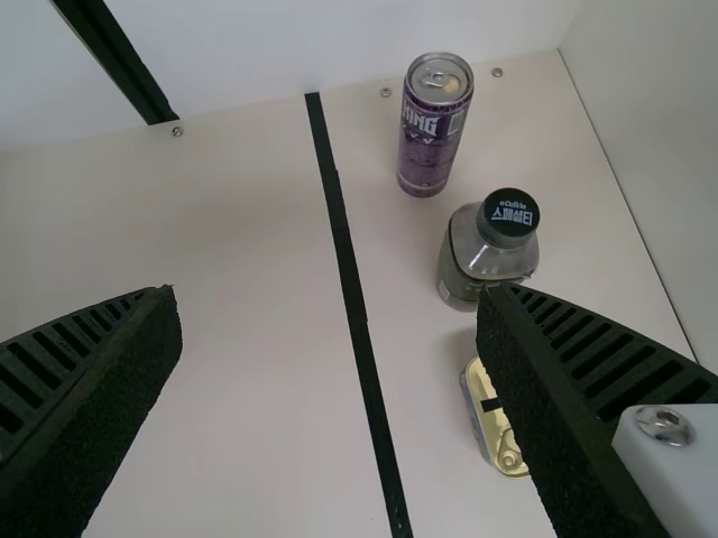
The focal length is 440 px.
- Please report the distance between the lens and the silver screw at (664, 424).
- Around 5.8 cm.
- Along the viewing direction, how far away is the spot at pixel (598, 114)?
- Around 49.7 cm.
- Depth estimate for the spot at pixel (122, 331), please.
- Around 8.6 cm.
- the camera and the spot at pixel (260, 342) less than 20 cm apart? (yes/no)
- No.
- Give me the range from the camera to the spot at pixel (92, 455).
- Around 7.1 cm.
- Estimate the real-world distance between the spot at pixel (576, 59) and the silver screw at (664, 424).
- Around 57.3 cm.
